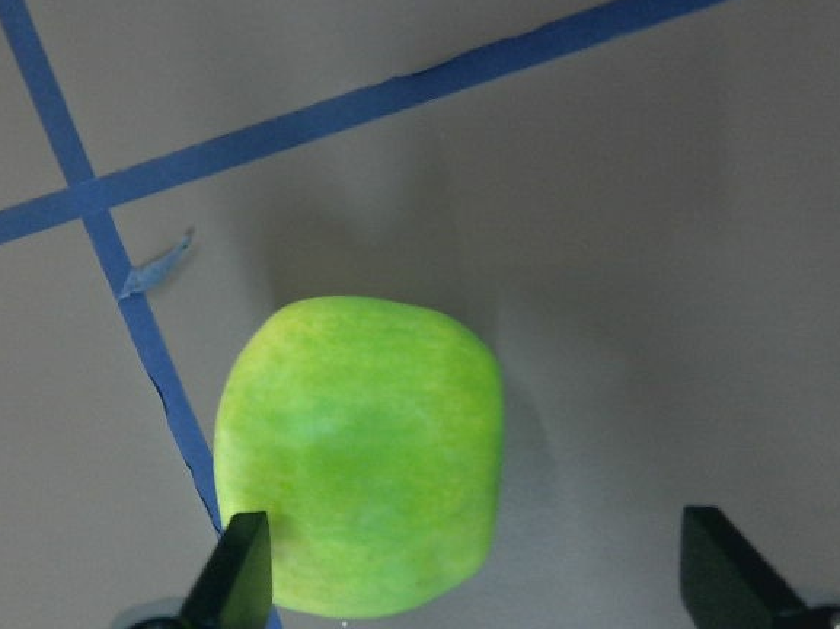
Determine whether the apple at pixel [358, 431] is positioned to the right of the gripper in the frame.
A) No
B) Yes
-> A)
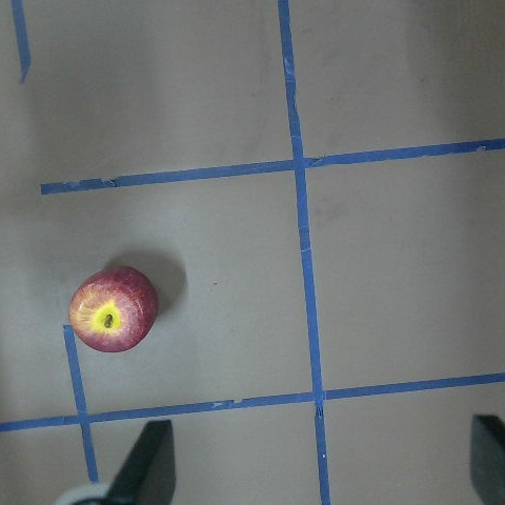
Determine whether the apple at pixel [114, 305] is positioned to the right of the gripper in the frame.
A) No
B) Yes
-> A)
